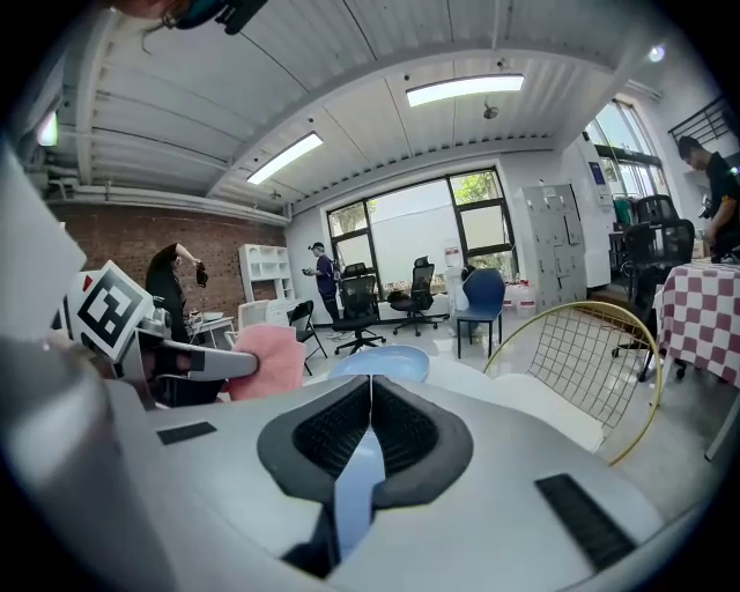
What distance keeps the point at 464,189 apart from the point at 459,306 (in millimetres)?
2230

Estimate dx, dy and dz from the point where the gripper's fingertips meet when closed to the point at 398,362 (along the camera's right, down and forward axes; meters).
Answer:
(0.075, 0.141, 0.335)

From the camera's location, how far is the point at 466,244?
2789 millimetres

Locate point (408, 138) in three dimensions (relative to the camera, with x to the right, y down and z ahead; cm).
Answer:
(53.0, -223.5, 209.0)

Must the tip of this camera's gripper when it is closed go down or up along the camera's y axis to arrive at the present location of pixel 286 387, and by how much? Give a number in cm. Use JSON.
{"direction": "down", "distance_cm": 5.8}

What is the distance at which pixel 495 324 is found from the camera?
2.039 meters

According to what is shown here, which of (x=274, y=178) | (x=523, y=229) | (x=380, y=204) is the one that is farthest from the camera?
(x=380, y=204)

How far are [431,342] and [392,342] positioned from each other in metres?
0.519

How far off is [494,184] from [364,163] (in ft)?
7.600

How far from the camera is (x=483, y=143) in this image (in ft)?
6.871

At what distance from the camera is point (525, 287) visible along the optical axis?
196.8 centimetres

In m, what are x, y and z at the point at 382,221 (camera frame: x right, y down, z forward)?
(0.183, -1.331, 3.296)

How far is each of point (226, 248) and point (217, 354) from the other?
11.446ft

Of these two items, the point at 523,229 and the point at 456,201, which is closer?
the point at 523,229

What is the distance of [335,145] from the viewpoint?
2066 mm

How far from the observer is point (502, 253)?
2.589 meters

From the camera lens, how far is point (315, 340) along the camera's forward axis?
270.5 cm

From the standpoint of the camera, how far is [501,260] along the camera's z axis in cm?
261.4

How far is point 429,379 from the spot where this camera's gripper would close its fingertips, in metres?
0.322

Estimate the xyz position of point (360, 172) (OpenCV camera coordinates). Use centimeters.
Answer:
(-23.4, -216.3, 290.1)

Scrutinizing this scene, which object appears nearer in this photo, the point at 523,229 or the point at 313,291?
the point at 523,229

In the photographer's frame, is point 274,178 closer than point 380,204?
Yes

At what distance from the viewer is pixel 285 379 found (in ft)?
0.572

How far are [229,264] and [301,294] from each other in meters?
1.614

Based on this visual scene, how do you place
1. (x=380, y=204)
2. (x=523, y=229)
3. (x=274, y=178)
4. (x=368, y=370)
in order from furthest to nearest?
(x=380, y=204)
(x=274, y=178)
(x=523, y=229)
(x=368, y=370)

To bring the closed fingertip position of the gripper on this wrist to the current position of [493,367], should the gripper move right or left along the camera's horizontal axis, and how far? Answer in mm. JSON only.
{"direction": "right", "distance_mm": 1048}

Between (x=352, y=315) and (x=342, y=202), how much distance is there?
93.65 inches
